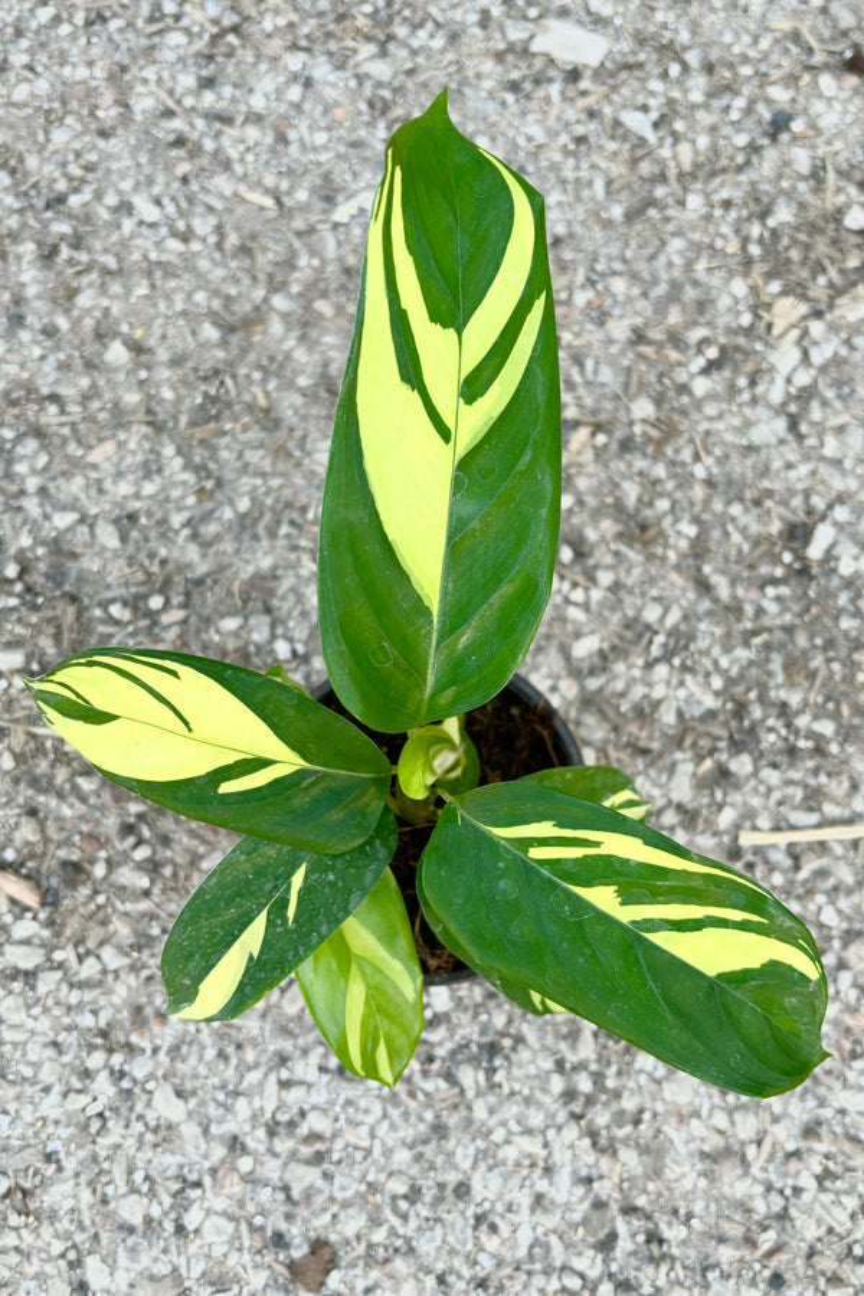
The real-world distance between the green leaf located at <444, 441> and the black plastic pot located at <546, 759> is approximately 0.201 m.
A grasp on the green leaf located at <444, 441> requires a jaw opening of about 0.062 m.
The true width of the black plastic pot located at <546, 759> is 0.107 m.
